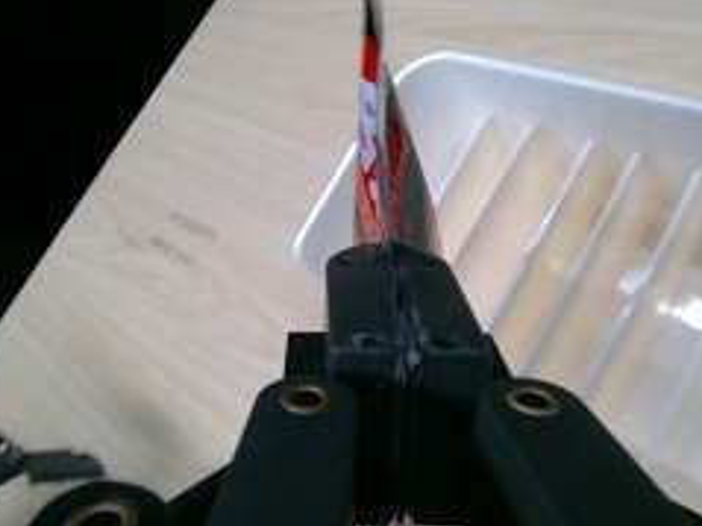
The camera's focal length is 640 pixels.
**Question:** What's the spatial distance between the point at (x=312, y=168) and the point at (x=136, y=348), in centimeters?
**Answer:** ~18.0 cm

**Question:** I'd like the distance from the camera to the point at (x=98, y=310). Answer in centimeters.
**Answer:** Approximately 48.5 cm.

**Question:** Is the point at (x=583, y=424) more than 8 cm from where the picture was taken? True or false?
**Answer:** False.

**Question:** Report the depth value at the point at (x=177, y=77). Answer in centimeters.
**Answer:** 55.7 cm or so.

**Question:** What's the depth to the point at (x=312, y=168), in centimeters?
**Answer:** Approximately 44.2 cm.

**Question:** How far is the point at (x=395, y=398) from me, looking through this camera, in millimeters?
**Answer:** Close to 78 mm.

